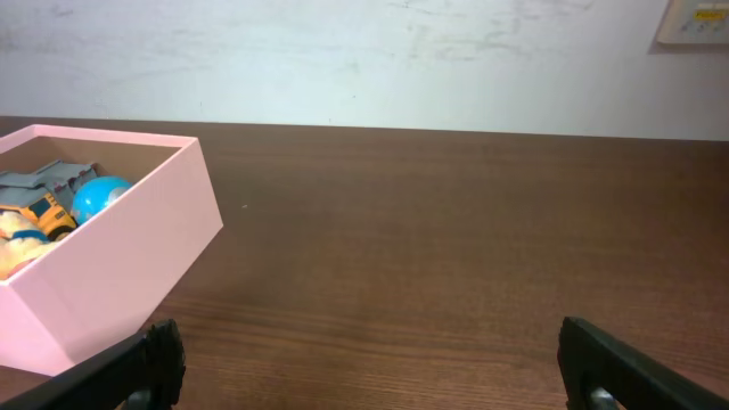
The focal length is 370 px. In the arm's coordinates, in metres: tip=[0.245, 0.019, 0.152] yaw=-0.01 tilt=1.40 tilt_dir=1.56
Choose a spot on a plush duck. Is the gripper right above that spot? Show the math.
Plush duck: pixel (24, 240)
Where the gripper would land: below the image
Offset right in the image ≈ -0.270 m
Offset up in the image ≈ 0.162 m
Image right, in the arm's axes = (cos(yaw), sin(yaw)) = (cos(-0.01), sin(-0.01)) = (1.000, -0.010)
Image up, in the arm's axes = (-sin(yaw), cos(yaw)) = (0.010, 1.000)
Move = offset right × image right + offset up × image up = -0.270 × (1.000, -0.010) + 0.162 × (0.010, 1.000) = (-0.268, 0.165) m
New position = tip + move = (0.245, 0.019) + (-0.268, 0.165) = (-0.023, 0.184) m
Distance to move = √((-0.268)² + 0.165²) = 0.315 m
Lined up (within 0.02 m)? 0.315 ≥ 0.02, so no
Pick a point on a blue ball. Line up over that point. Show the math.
Blue ball: pixel (105, 188)
Where the gripper would land: below the image
Offset right in the image ≈ -0.238 m
Offset up in the image ≈ 0.226 m
Image right, in the arm's axes = (cos(yaw), sin(yaw)) = (cos(-0.01), sin(-0.01)) = (1.000, -0.010)
Image up, in the arm's axes = (-sin(yaw), cos(yaw)) = (0.010, 1.000)
Move = offset right × image right + offset up × image up = -0.238 × (1.000, -0.010) + 0.226 × (0.010, 1.000) = (-0.236, 0.228) m
New position = tip + move = (0.245, 0.019) + (-0.236, 0.228) = (0.009, 0.247) m
Distance to move = √((-0.236)² + 0.228²) = 0.328 m
Lined up before moving (within 0.02 m)? 0.328 ≥ 0.02, so no
